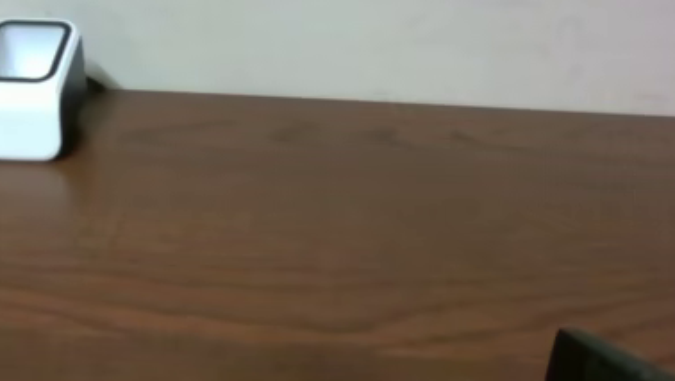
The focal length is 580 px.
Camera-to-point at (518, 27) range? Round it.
58 centimetres
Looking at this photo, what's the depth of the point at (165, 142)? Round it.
49 centimetres
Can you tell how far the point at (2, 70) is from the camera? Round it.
42 centimetres
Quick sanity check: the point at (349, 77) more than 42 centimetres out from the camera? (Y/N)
Y
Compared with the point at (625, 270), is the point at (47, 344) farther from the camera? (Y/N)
N
